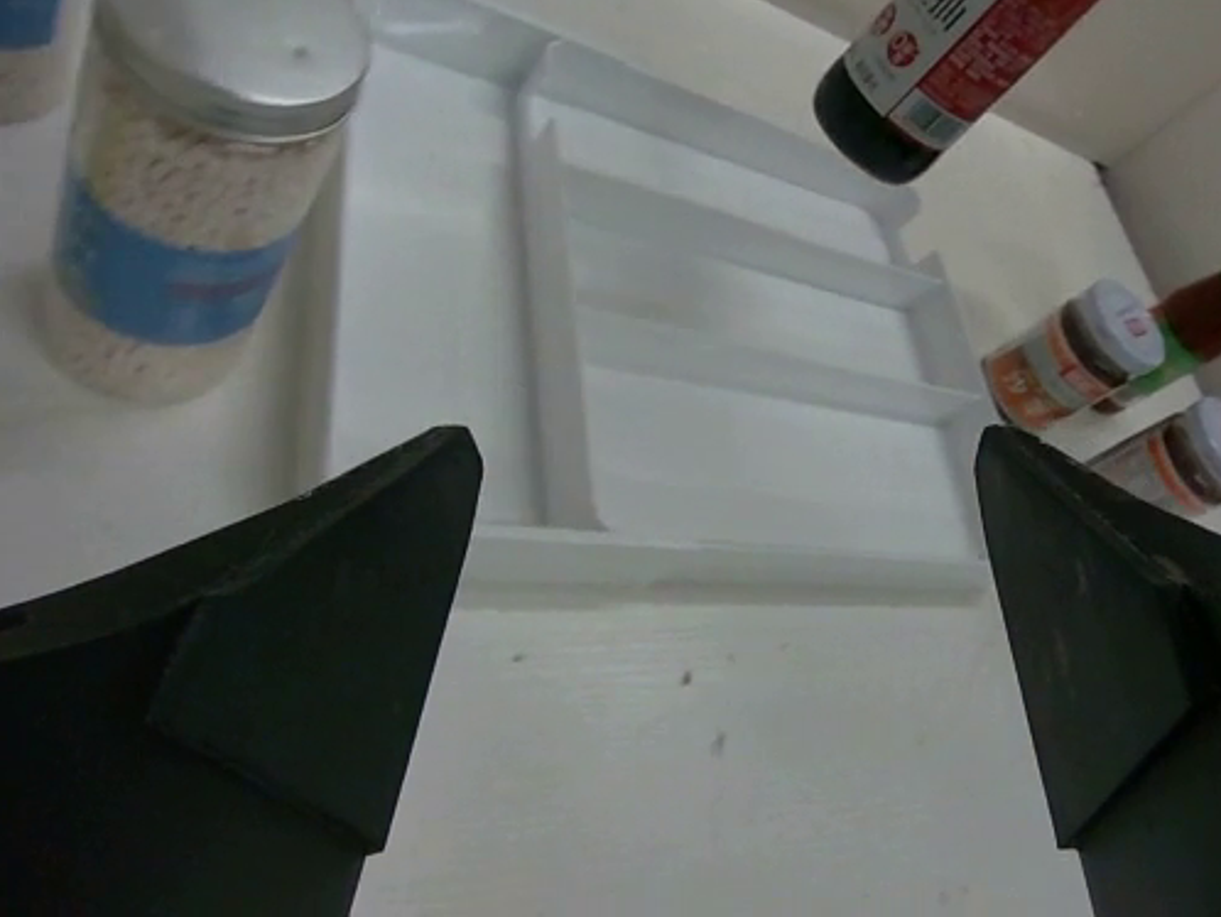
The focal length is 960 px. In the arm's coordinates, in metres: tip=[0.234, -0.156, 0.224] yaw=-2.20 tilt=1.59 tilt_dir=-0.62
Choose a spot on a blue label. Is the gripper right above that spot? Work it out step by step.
Blue label: at (160, 292)
Spot straight below the gripper: (312, 780)
Gap right in the image ~ -0.091 m
Gap up in the image ~ 0.097 m
Image right, in the arm's axes = (cos(yaw), sin(yaw)) = (cos(-2.20), sin(-2.20)) = (-0.589, -0.808)
Image up, in the arm's axes = (-sin(yaw), cos(yaw)) = (0.808, -0.589)
Move = gap right * image right + gap up * image up = -0.091 * (-0.589, -0.808) + 0.097 * (0.808, -0.589) = (0.132, 0.016) m
Target = tip + move = (0.234, -0.156) + (0.132, 0.016) = (0.366, -0.140) m
Distance to move = sqrt(0.132**2 + 0.016**2) = 0.133 m
Lined up (within 0.02 m)? 0.133 >= 0.02, so no
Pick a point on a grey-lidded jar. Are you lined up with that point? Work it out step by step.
Grey-lidded jar: at (224, 69)
Spot straight below the gripper: (312, 780)
Gap right in the image ~ -0.095 m
Gap up in the image ~ 0.105 m
Image right, in the arm's axes = (cos(yaw), sin(yaw)) = (cos(-2.20), sin(-2.20)) = (-0.589, -0.808)
Image up, in the arm's axes = (-sin(yaw), cos(yaw)) = (0.808, -0.589)
Move = gap right * image right + gap up * image up = -0.095 * (-0.589, -0.808) + 0.105 * (0.808, -0.589) = (0.141, 0.015) m
Target = tip + move = (0.234, -0.156) + (0.141, 0.015) = (0.375, -0.141) m
Distance to move = sqrt(0.141**2 + 0.015**2) = 0.142 m
Lined up (within 0.02 m)? 0.142 >= 0.02, so no
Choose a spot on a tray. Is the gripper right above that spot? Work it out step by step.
Tray: at (709, 378)
Spot straight below the gripper: (312, 780)
Gap right in the image ~ 0.126 m
Gap up in the image ~ 0.203 m
Image right, in the arm's axes = (cos(yaw), sin(yaw)) = (cos(-2.20), sin(-2.20)) = (-0.589, -0.808)
Image up, in the arm's axes = (-sin(yaw), cos(yaw)) = (0.808, -0.589)
Move = gap right * image right + gap up * image up = 0.126 * (-0.589, -0.808) + 0.203 * (0.808, -0.589) = (0.090, -0.221) m
Target = tip + move = (0.234, -0.156) + (0.090, -0.221) = (0.324, -0.377) m
Distance to move = sqrt(0.090**2 + (-0.221)**2) = 0.239 m
Lined up (within 0.02 m)? 0.239 >= 0.02, so no
